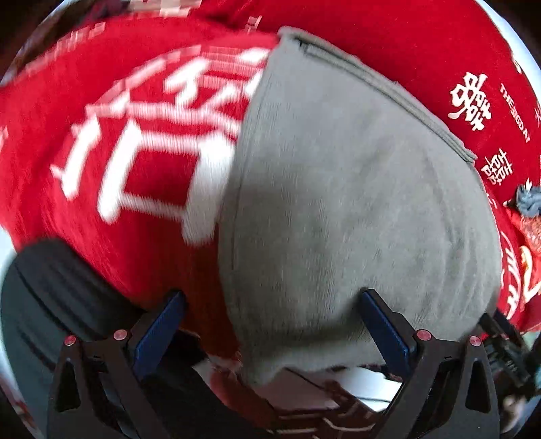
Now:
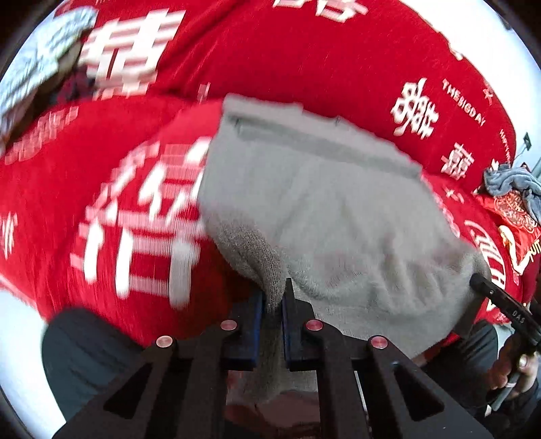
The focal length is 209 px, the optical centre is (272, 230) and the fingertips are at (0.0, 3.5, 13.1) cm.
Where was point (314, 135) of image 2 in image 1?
[384, 84]
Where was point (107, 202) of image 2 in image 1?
[117, 95]
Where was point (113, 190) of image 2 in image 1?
[129, 82]
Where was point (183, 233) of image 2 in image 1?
[229, 129]
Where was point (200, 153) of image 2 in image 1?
[257, 57]
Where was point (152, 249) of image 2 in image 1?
[170, 146]
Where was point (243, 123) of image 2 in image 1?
[310, 46]
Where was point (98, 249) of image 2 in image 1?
[87, 151]
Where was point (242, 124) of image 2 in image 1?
[310, 46]
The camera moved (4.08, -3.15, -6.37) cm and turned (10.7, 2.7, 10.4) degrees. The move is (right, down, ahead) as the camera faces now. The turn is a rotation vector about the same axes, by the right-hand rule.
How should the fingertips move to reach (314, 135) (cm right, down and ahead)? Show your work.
In image 1: (384, 84)
Lens distortion: too large to triangulate
Depth by eye ≈ 30.2 cm
Right of the camera ≈ 6.7 cm
Down from the camera ≈ -15.0 cm
From the fingertips = (right, down, depth) − fingertips = (6.7, -15.0, 30.2) − (0.0, 3.5, 13.1) = (6.7, -18.5, 17.1) cm
If I closed now, would that point be between the fingertips? no
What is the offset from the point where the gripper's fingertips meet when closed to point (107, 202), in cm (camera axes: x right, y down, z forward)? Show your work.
In image 1: (117, 95)
Lens distortion: too large to triangulate
Depth by eye ≈ 17.7 cm
Right of the camera ≈ -18.4 cm
Down from the camera ≈ -3.1 cm
From the fingertips = (right, down, depth) − fingertips = (-18.4, -3.1, 17.7) − (0.0, 3.5, 13.1) = (-18.4, -6.6, 4.6) cm
If I closed now, would that point be between the fingertips? no
